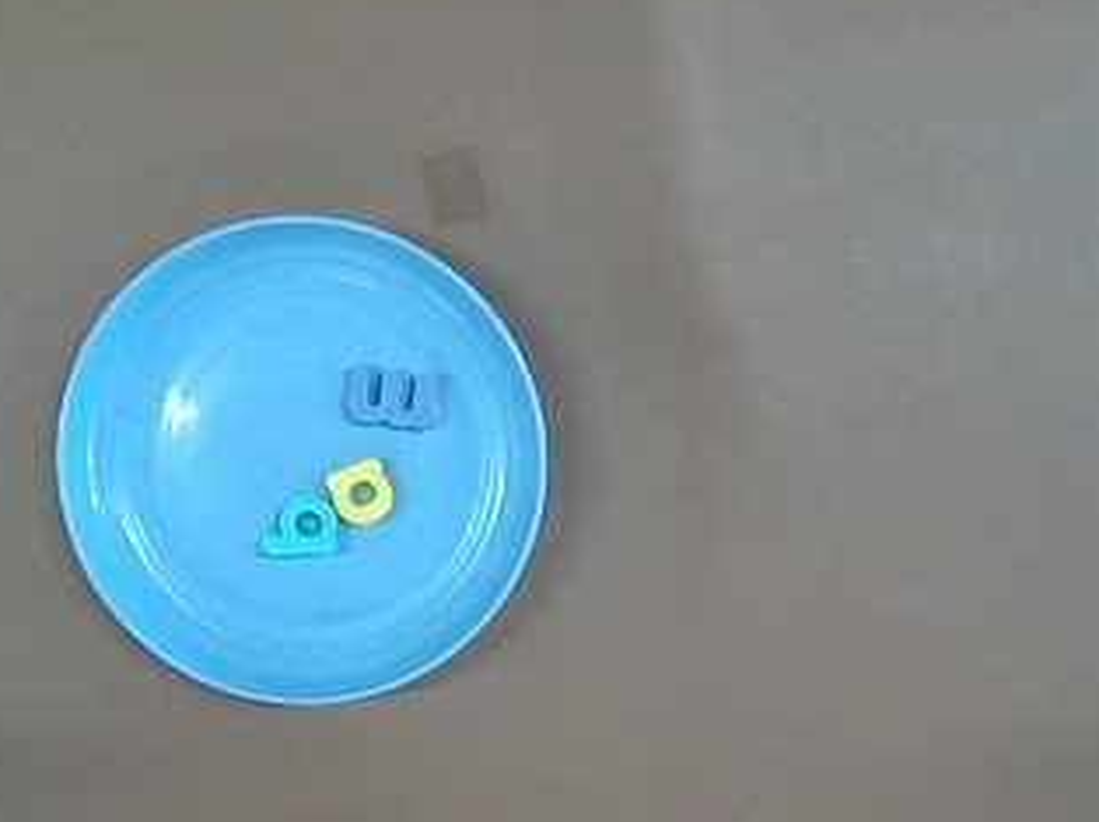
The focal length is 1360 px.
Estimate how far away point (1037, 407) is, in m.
0.576
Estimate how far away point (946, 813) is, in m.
0.595
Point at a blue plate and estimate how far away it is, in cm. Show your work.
Pixel: (197, 575)
Endpoints: (57, 461), (551, 461)
Apparent span = 551 − 57 = 494 px
True span ≈ 20.0 cm
Depth = focal length × true span / apparent span = 1360 × 20.0 / 494 = 55.1 cm
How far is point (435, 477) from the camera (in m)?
0.570
